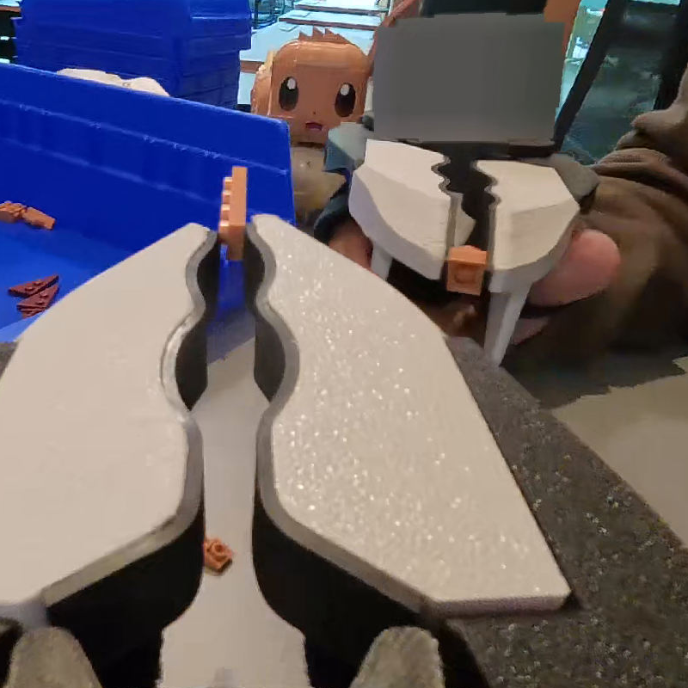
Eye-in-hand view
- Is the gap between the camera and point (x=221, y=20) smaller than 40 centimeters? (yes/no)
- no
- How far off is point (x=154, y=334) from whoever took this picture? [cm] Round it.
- 9 centimeters
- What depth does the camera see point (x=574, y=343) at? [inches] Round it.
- 15 inches
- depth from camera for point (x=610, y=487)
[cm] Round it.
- 8 centimeters
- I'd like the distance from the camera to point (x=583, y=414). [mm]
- 347 millimeters
